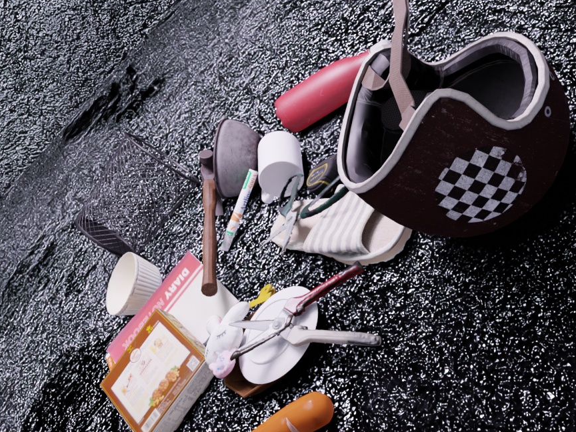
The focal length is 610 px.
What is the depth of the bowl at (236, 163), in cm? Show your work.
Opposite edges: (237, 120), (229, 198)
Physical span ≈ 14.1 cm
Span in the image = √((237 - 229)² + (198 - 120)²) = 78 px
Distance = focal length × physical span / span in the image = 610 × 14.1 / 78 = 110.3 cm
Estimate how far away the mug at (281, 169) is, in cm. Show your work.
Opposite edges: (272, 131), (279, 197)
Physical span ≈ 11.3 cm
Span in the image = √((279 - 272)² + (197 - 131)²) = 66 px
Distance = focal length × physical span / span in the image = 610 × 11.3 / 66 = 104.4 cm
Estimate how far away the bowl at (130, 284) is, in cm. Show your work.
Opposite edges: (144, 259), (110, 314)
Physical span ≈ 11.9 cm
Span in the image = √((144 - 110)² + (314 - 259)²) = 65 px
Distance = focal length × physical span / span in the image = 610 × 11.9 / 65 = 111.7 cm
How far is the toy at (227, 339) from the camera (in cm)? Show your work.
Opposite edges: (238, 302), (221, 378)
Physical span ≈ 10.5 cm
Span in the image = √((238 - 221)² + (378 - 302)²) = 78 px
Distance = focal length × physical span / span in the image = 610 × 10.5 / 78 = 82.1 cm
